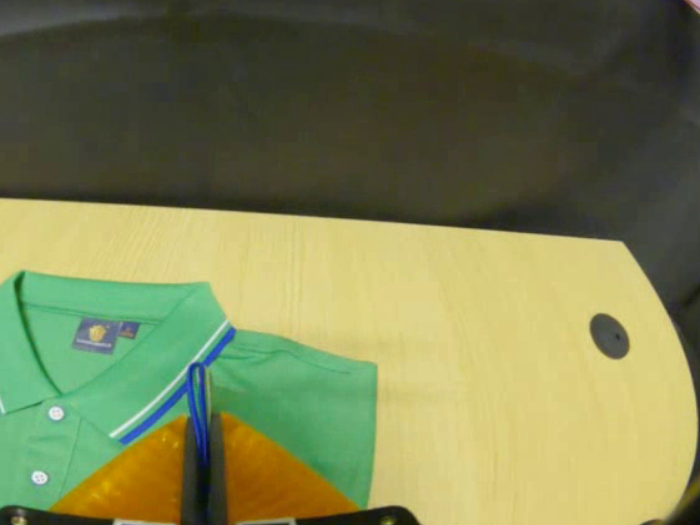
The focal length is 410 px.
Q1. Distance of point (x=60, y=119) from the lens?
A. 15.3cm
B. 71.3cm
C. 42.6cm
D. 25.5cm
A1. D

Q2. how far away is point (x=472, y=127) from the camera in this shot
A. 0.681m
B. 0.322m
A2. B

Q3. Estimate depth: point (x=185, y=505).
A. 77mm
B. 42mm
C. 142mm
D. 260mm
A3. A

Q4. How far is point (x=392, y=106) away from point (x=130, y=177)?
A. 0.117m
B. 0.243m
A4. B

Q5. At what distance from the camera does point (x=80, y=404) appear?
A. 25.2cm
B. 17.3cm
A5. B

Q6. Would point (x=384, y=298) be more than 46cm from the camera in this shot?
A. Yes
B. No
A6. B

